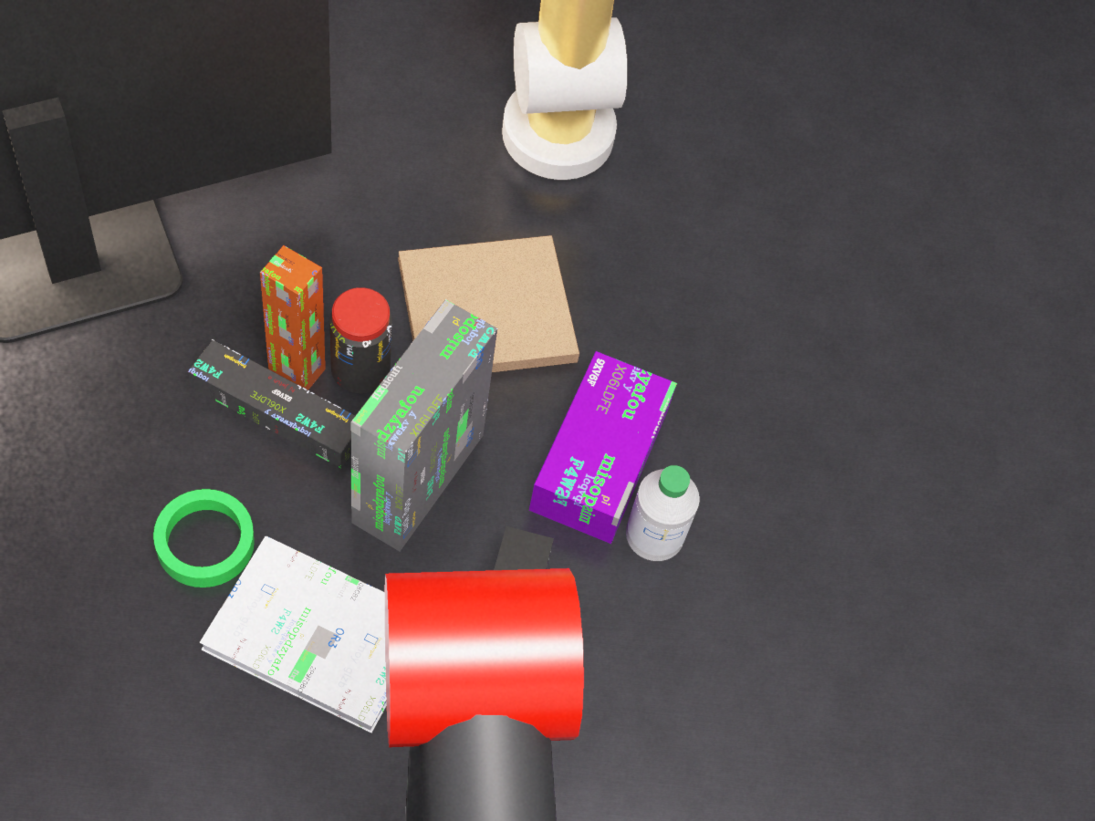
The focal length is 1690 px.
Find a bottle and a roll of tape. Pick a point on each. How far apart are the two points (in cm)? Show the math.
Bottle: pixel (662, 514), depth ≈ 170.0 cm
Roll of tape: pixel (192, 505), depth ≈ 174.6 cm
Offset in the image plane ≈ 48.3 cm
Depth offset = 174.6 - 170.0 = 4.6 cm
Distance = √(offset in the image plane² + depth offset²) = √(48.3² + 4.6²) = 48.5 cm
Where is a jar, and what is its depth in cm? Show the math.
Position in the image: (360, 339)
Opposite edges: (330, 340), (391, 340)
Apparent span = 391 - 330 = 61 px
Real span ≈ 6.3 cm
Depth = focal length × real span / apparent span = 1690 × 6.3 / 61 = 174.5 cm
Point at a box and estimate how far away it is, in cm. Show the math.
Position in the image: (274, 402)
Opposite edges: (262, 425), (287, 379)
Apparent span = √((287 - 262)² + (425 - 379)²) = 52 px
Real span ≈ 5.6 cm
Depth = focal length × real span / apparent span = 1690 × 5.6 / 52 = 182.0 cm
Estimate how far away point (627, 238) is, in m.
1.983
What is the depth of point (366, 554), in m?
1.755
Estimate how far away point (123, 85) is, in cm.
167.9
